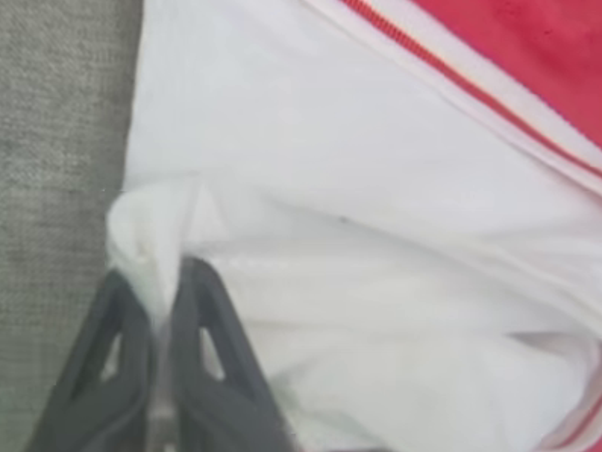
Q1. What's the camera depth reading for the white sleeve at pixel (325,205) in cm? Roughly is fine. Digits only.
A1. 15

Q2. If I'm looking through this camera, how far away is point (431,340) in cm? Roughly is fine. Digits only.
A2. 15

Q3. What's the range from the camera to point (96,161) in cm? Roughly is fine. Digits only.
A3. 14

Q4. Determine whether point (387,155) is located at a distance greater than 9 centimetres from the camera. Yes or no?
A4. yes

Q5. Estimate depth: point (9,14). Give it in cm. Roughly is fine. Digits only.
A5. 14

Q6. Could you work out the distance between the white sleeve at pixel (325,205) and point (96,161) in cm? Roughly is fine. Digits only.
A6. 5

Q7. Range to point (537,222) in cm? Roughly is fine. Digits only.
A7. 18

